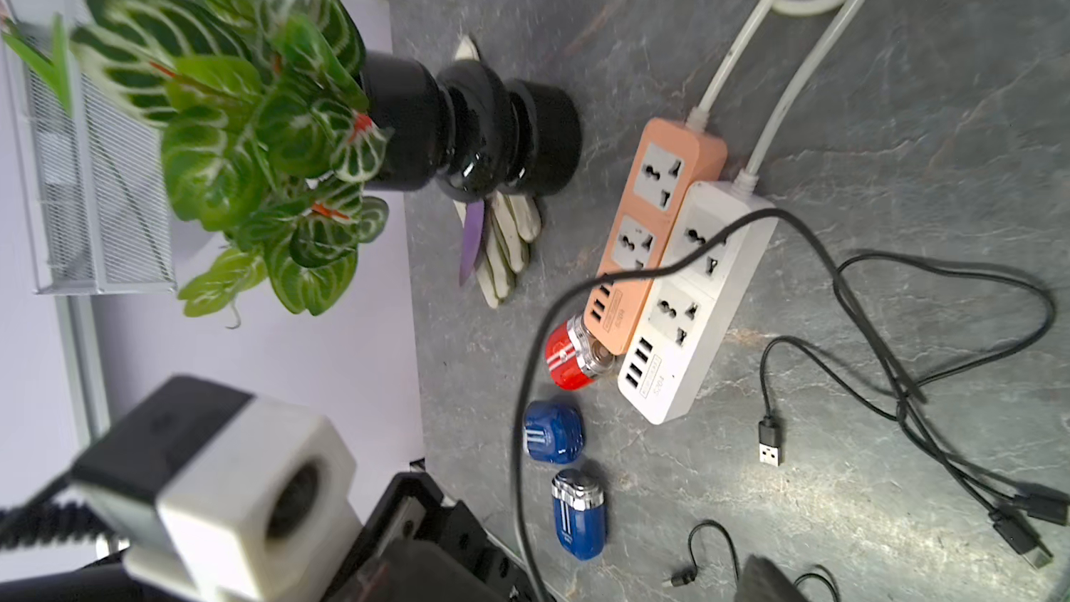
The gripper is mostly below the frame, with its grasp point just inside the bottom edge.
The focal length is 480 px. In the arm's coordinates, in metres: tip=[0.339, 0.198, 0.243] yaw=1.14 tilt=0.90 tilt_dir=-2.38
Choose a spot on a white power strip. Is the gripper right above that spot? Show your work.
White power strip: pixel (690, 301)
Where the gripper would land: (917, 370)
Offset right in the image ≈ -0.116 m
Offset up in the image ≈ 0.023 m
Image right, in the arm's axes = (cos(yaw), sin(yaw)) = (cos(1.14), sin(1.14)) = (0.418, 0.909)
Image up, in the arm's axes = (-sin(yaw), cos(yaw)) = (-0.909, 0.418)
Move = offset right × image right + offset up × image up = -0.116 × (0.418, 0.909) + 0.023 × (-0.909, 0.418) = (-0.069, -0.096) m
New position = tip + move = (0.339, 0.198) + (-0.069, -0.096) = (0.270, 0.102) m
Distance to move = √((-0.069)² + (-0.096)²) = 0.118 m
Lined up (within 0.02 m)? 0.118 ≥ 0.02, so no
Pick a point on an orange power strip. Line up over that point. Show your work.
Orange power strip: pixel (653, 228)
Where the gripper would land: (917, 370)
Offset right in the image ≈ -0.148 m
Offset up in the image ≈ 0.066 m
Image right, in the arm's axes = (cos(yaw), sin(yaw)) = (cos(1.14), sin(1.14)) = (0.418, 0.909)
Image up, in the arm's axes = (-sin(yaw), cos(yaw)) = (-0.909, 0.418)
Move = offset right × image right + offset up × image up = -0.148 × (0.418, 0.909) + 0.066 × (-0.909, 0.418) = (-0.122, -0.107) m
New position = tip + move = (0.339, 0.198) + (-0.122, -0.107) = (0.217, 0.091) m
Distance to move = √((-0.122)² + (-0.107)²) = 0.162 m
Lined up before the move (within 0.02 m)? 0.162 ≥ 0.02, so no
